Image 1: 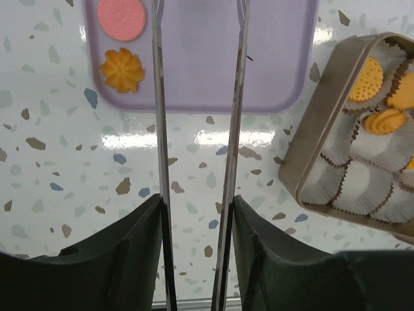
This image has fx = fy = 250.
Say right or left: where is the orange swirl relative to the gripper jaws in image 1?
Right.
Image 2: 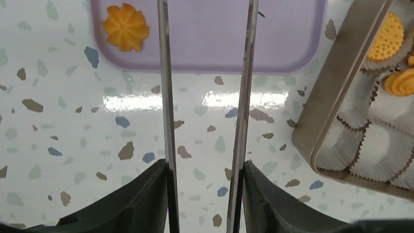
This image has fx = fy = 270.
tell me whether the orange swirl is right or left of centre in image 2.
Right.
